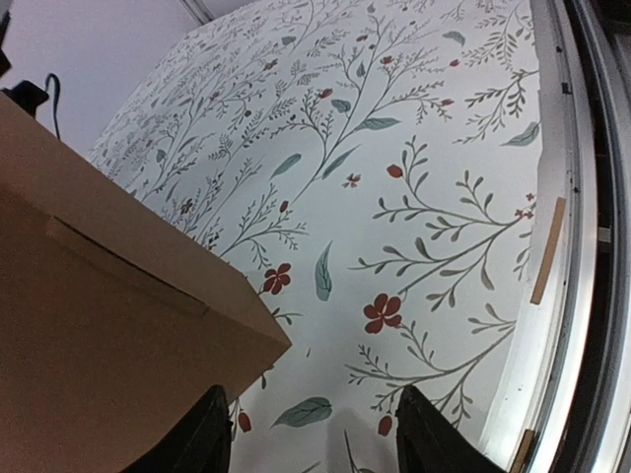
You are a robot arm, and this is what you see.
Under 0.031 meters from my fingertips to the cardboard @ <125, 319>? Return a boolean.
False
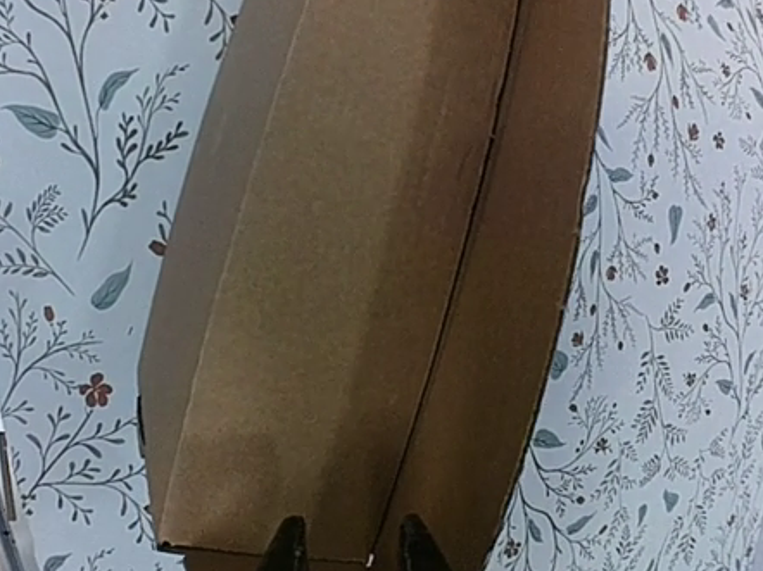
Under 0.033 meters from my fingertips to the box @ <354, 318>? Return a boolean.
False
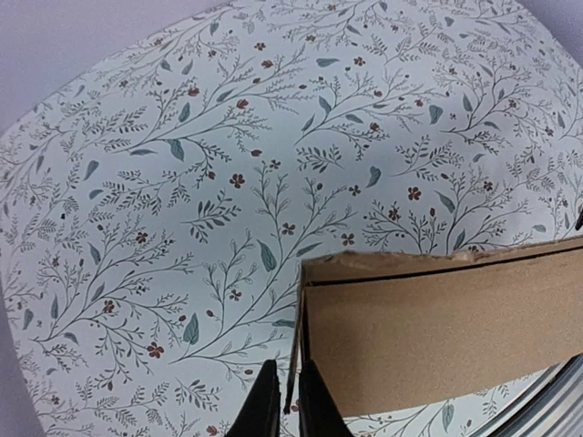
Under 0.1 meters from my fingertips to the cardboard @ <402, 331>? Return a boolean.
True
